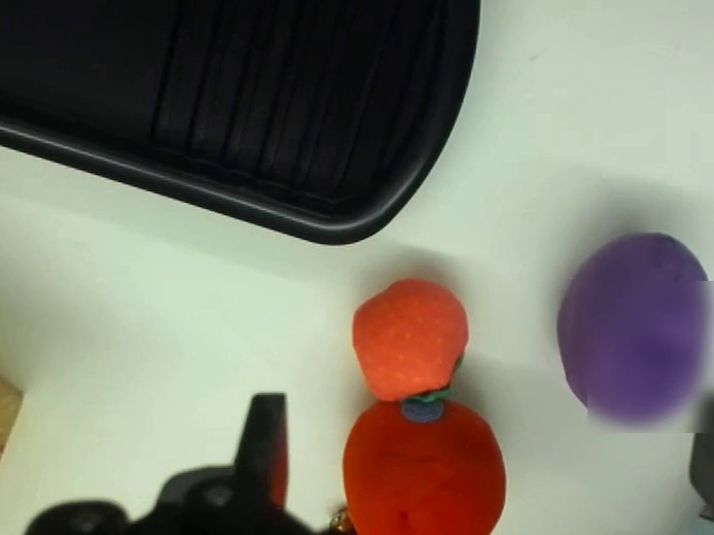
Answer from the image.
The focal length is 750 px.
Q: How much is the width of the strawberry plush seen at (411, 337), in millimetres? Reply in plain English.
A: Around 55 mm across.
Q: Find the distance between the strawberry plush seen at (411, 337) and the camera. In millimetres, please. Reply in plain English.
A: 341 mm, roughly.
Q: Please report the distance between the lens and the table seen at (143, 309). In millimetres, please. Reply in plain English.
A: 392 mm from the camera.
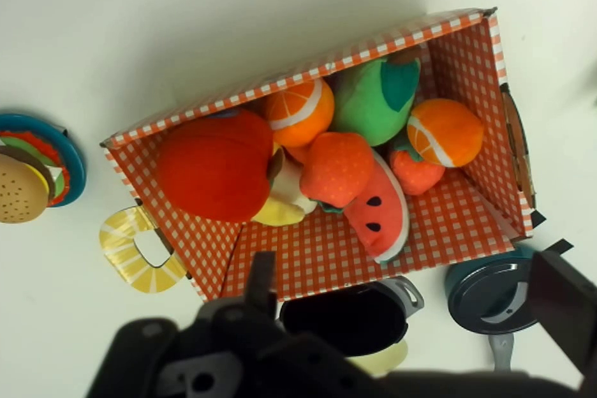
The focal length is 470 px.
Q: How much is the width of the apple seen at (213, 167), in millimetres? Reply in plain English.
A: Around 73 mm across.
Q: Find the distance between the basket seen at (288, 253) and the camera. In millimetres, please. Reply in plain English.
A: 433 mm, roughly.
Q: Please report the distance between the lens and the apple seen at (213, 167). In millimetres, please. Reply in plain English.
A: 286 mm from the camera.
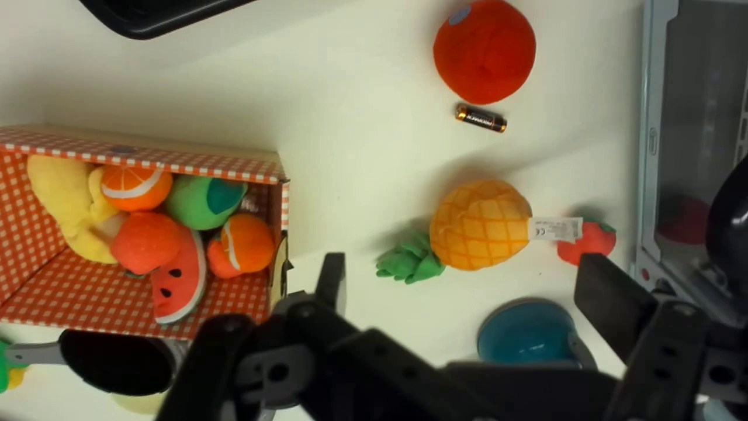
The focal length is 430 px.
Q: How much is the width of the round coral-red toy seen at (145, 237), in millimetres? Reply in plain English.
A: Around 52 mm across.
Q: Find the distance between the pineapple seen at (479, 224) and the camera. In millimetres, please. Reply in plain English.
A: 388 mm, roughly.
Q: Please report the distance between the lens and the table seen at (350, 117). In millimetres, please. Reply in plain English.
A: 419 mm from the camera.
